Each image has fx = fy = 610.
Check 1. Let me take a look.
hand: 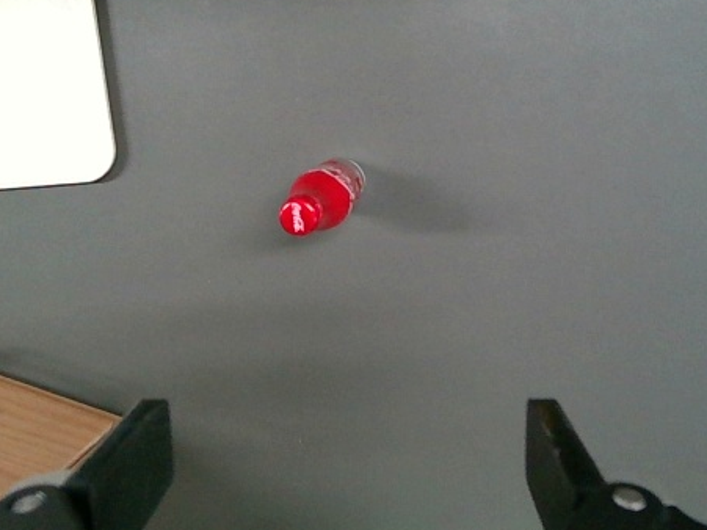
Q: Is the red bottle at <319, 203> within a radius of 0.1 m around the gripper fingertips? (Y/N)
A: N.
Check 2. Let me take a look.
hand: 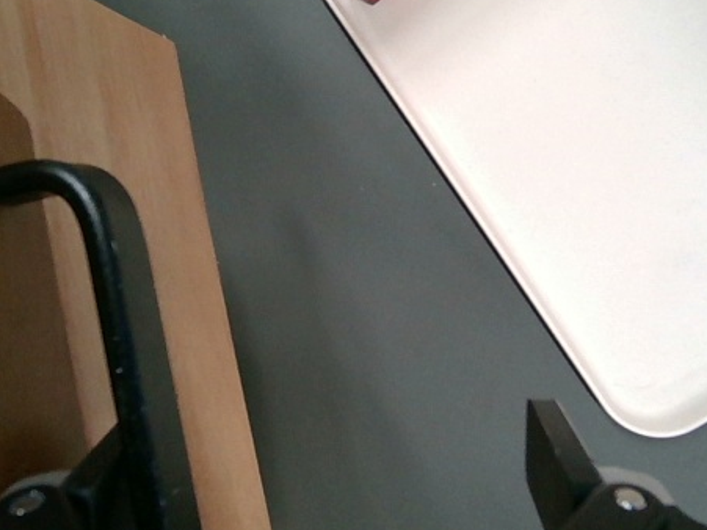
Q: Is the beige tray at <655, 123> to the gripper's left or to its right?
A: Right.
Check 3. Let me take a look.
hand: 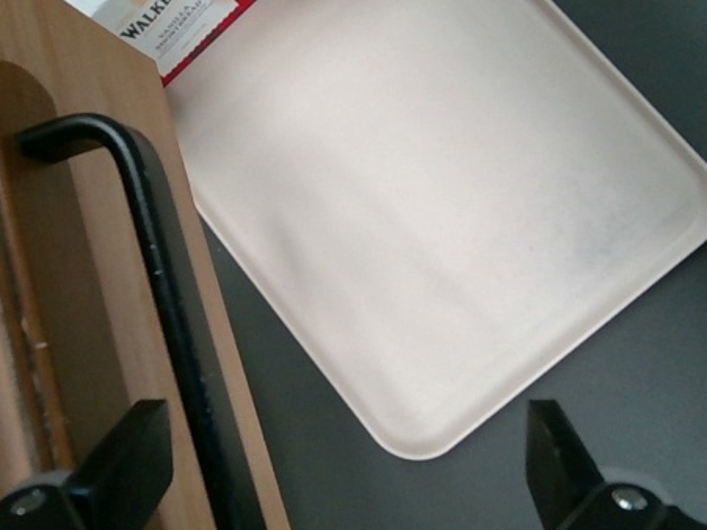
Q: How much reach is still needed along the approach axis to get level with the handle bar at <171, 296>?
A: 0.014 m.
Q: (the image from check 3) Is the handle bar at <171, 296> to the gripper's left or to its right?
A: Left.
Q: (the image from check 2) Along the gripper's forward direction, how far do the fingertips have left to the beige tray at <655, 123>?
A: 0.210 m.
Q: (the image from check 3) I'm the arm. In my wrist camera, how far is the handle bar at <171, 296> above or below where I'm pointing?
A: 0.026 m up.
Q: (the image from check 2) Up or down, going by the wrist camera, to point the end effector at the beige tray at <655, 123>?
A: Up.
